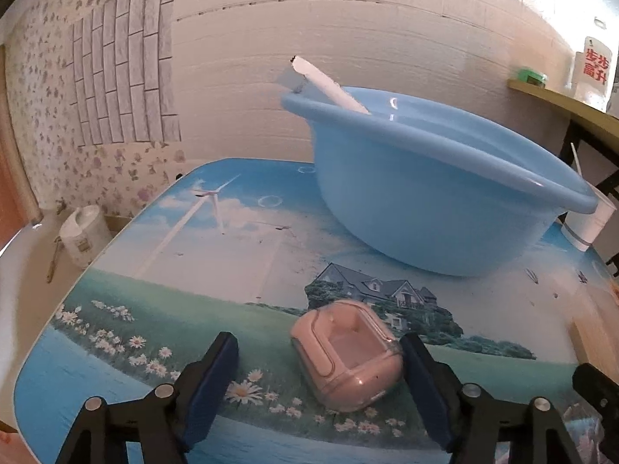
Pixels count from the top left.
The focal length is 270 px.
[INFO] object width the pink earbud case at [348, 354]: 40 millimetres
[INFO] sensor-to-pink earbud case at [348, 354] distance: 101 millimetres
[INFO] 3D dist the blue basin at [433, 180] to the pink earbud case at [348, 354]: 83 millimetres
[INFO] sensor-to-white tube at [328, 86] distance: 139 millimetres
